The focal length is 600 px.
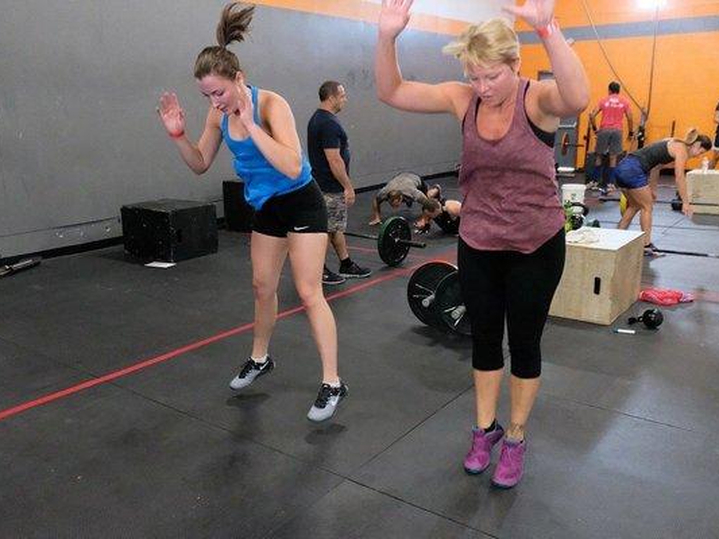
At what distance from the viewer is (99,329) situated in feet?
10.6

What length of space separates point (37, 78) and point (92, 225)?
1240mm

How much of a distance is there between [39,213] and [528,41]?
9.59 metres

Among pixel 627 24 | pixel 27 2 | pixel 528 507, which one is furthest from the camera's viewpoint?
pixel 627 24

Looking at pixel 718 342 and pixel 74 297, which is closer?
pixel 718 342

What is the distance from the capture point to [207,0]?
19.1 feet

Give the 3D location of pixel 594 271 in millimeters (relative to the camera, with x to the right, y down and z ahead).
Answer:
(1259, 11, 3233)

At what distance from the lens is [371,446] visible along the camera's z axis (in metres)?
2.04

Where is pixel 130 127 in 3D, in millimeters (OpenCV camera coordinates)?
(-2044, -1268, 5336)

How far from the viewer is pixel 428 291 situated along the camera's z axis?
311 centimetres

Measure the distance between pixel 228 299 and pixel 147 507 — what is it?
209 centimetres

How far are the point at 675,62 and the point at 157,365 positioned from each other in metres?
10.5

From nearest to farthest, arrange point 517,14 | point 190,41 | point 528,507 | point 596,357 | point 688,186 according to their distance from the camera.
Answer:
point 517,14, point 528,507, point 596,357, point 190,41, point 688,186

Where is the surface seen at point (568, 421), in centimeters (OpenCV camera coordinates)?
(76, 55, 220)

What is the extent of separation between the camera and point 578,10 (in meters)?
10.9

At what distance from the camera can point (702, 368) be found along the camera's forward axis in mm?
2664

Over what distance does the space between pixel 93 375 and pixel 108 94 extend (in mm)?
3297

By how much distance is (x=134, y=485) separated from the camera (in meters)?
1.84

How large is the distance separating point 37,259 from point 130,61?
6.27 ft

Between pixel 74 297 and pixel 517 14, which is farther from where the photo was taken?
pixel 74 297

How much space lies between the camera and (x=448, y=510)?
169cm

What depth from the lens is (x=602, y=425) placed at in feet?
7.13

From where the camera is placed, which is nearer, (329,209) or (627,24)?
(329,209)
